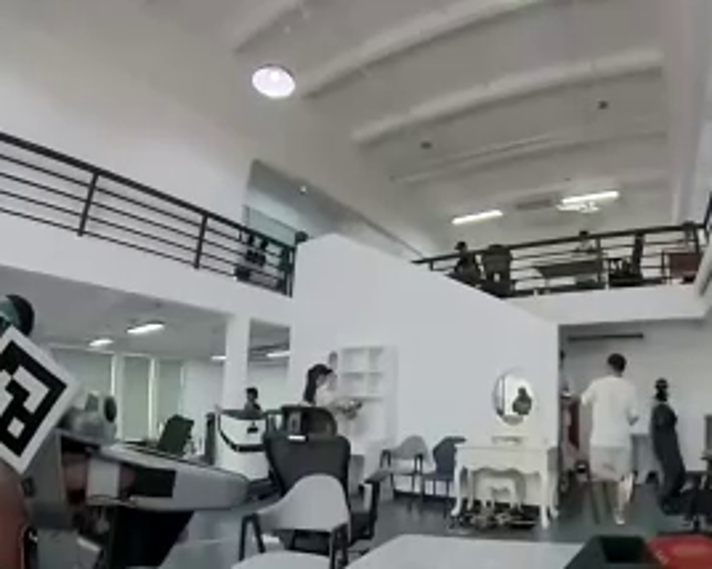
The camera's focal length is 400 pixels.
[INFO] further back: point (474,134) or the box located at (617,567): Point (474,134)
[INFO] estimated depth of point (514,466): 11.2 ft
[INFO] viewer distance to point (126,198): 15.9 ft
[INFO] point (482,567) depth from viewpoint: 2.7 ft
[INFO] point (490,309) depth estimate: 14.7 ft
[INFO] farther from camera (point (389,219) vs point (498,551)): Point (389,219)
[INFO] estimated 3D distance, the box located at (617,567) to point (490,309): 13.4 ft
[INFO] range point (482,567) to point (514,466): 10.0 ft
